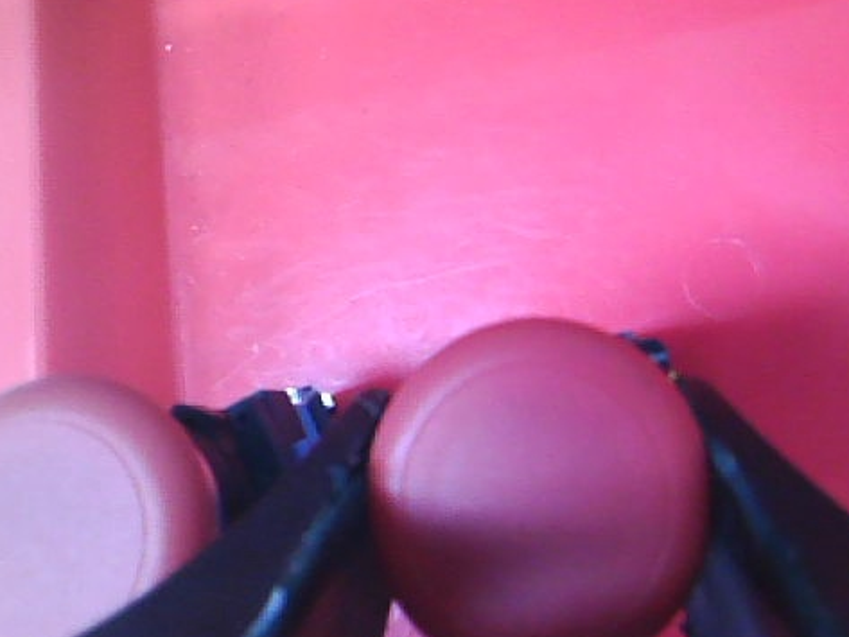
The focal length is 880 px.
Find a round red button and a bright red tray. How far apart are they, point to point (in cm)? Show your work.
Round red button: at (541, 492), depth ≈ 8.4 cm
Bright red tray: at (675, 72), depth ≈ 18.7 cm
Difference in the image plane ≈ 6.4 cm
Depth difference = 18.7 - 8.4 = 10.3 cm
Straight-line distance = sqrt(difference in the image plane^2 + depth difference^2) = sqrt(6.4^2 + 10.3^2) = 12.1 cm
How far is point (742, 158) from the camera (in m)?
0.181
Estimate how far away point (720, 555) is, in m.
0.075
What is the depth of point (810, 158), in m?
0.179
